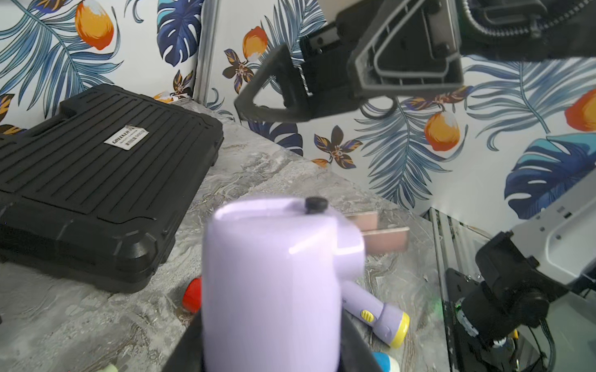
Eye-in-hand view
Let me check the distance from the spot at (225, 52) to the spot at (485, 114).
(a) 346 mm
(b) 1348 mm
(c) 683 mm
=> (c)
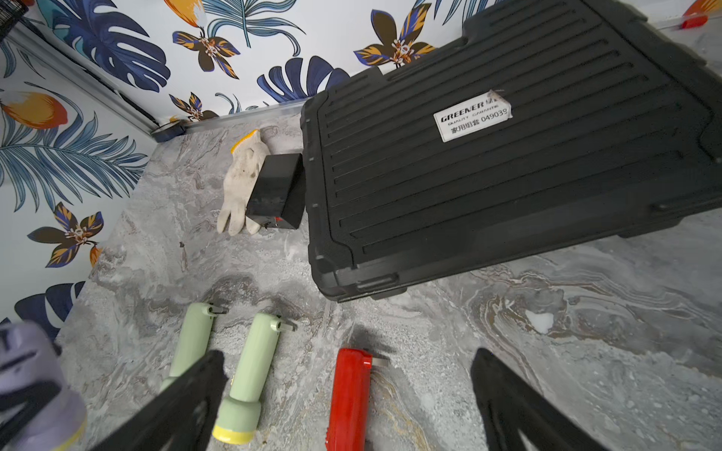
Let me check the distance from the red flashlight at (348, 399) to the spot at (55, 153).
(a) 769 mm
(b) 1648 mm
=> (a)
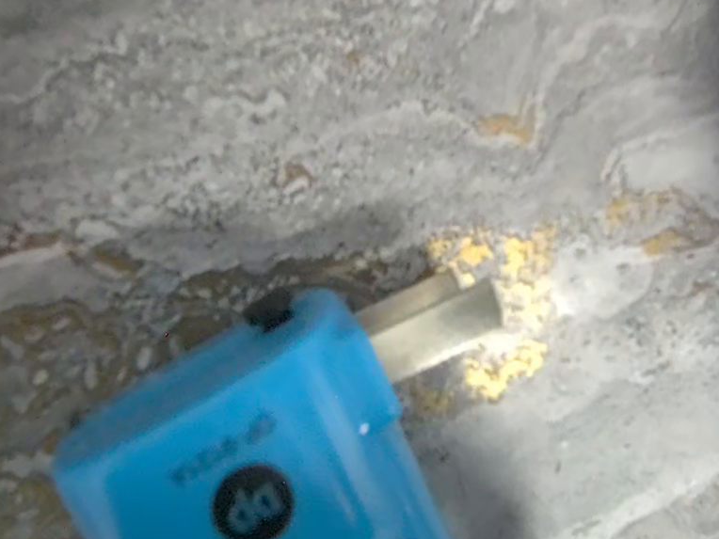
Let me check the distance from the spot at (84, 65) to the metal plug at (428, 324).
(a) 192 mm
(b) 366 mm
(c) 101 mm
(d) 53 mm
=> (d)
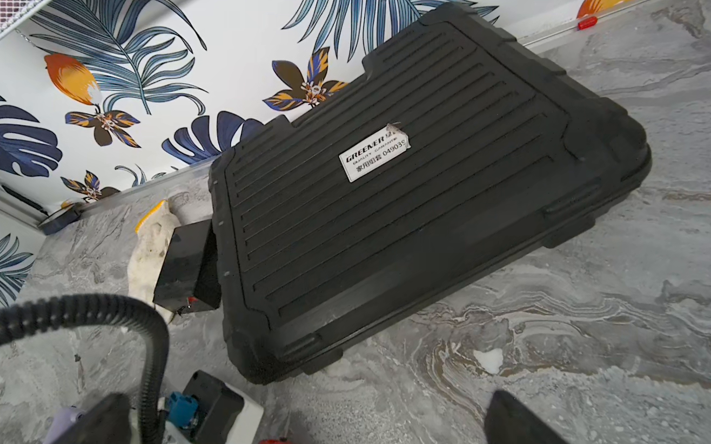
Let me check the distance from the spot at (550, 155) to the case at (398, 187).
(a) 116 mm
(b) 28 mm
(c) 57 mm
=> (a)
